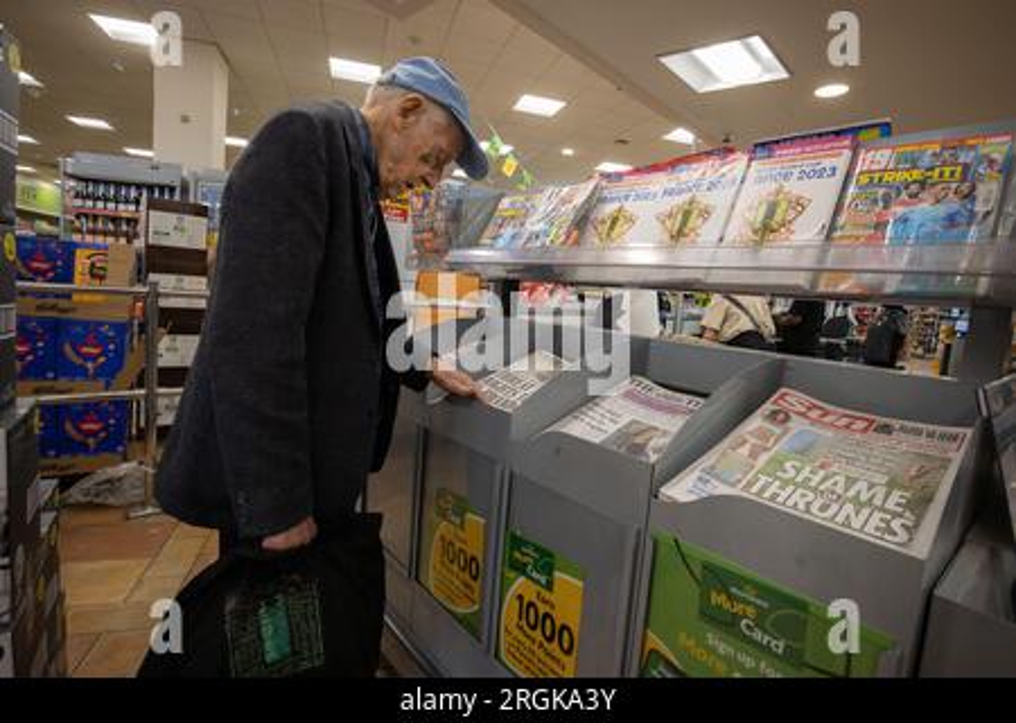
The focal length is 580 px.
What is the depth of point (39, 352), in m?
3.410
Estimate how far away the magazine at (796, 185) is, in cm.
124.3
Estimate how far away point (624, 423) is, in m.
1.290
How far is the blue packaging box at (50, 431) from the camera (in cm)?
345.1
